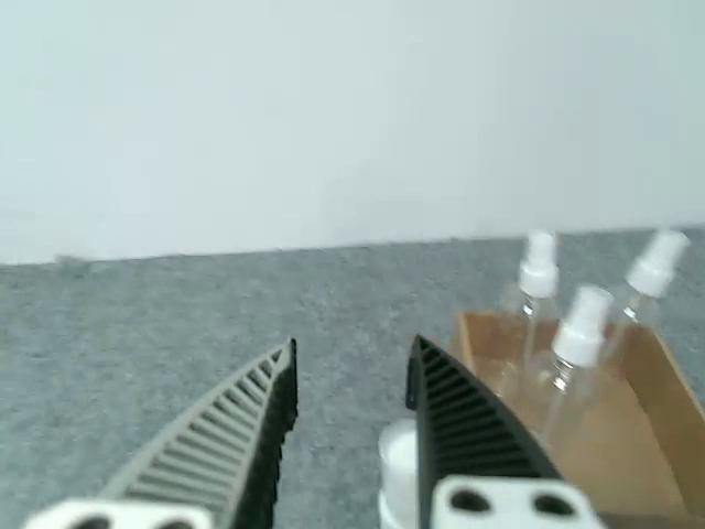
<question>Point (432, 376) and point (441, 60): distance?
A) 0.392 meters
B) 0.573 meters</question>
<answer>A</answer>
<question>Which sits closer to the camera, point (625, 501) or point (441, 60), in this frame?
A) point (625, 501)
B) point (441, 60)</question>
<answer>A</answer>
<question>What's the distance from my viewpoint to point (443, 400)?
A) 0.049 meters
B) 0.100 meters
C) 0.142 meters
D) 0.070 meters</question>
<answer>B</answer>
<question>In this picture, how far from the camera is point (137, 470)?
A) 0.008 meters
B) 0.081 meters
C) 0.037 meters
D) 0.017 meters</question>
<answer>B</answer>
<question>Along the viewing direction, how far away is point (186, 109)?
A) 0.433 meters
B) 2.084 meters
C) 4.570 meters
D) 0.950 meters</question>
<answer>A</answer>
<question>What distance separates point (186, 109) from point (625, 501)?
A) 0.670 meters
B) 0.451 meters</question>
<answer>B</answer>
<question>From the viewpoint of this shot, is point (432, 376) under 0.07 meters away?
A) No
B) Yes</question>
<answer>A</answer>
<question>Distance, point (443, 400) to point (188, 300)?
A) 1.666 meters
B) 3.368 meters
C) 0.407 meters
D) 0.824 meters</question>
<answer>C</answer>
